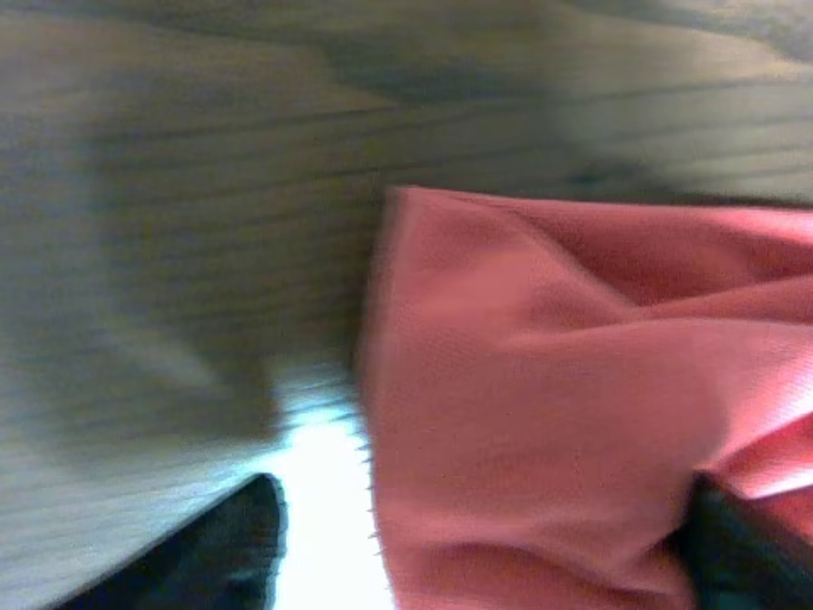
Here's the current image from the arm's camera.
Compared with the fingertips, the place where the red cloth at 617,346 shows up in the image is higher.
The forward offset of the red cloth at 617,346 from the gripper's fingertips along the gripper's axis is 1cm.
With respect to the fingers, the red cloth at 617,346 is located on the right.
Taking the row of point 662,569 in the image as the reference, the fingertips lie above it.
